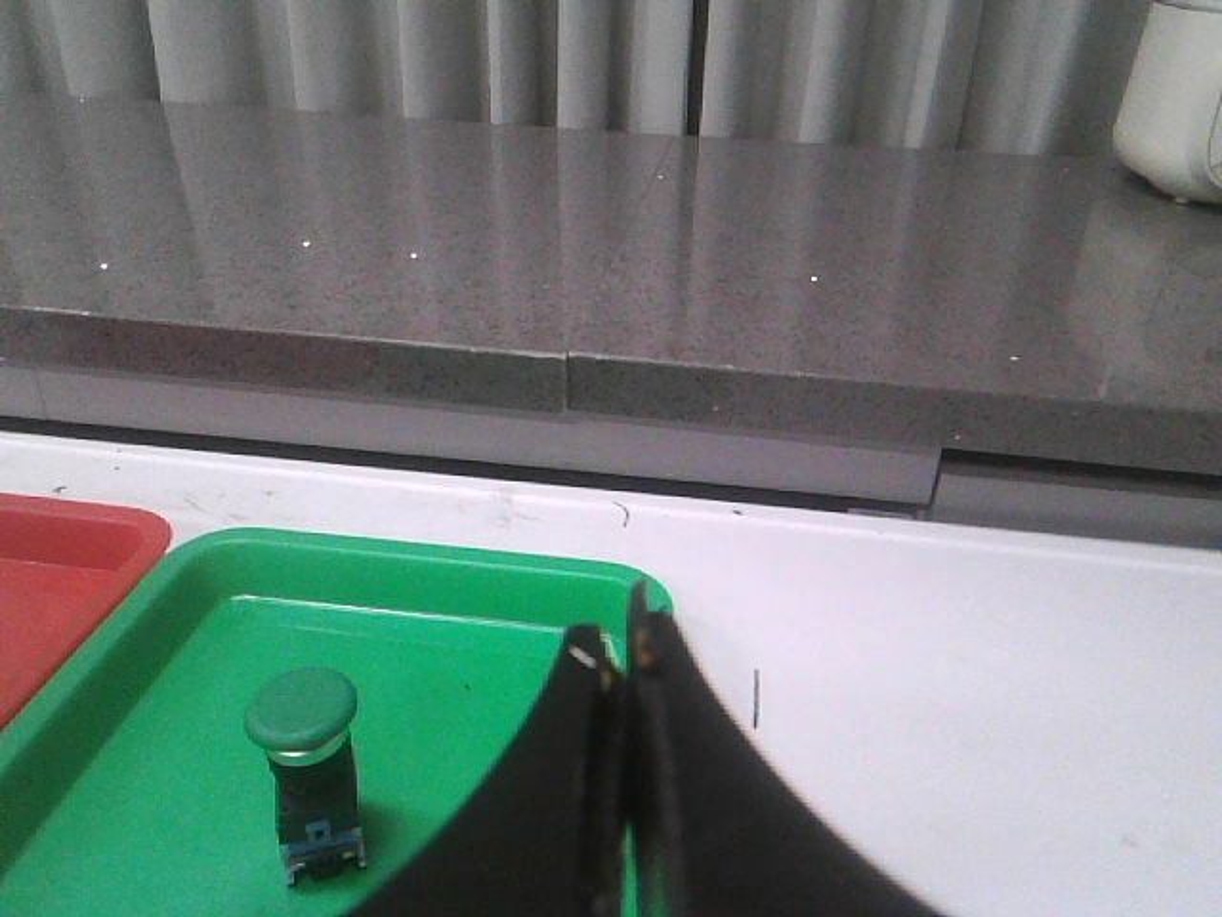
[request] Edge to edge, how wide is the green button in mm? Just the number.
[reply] 36
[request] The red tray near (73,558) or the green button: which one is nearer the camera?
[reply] green button
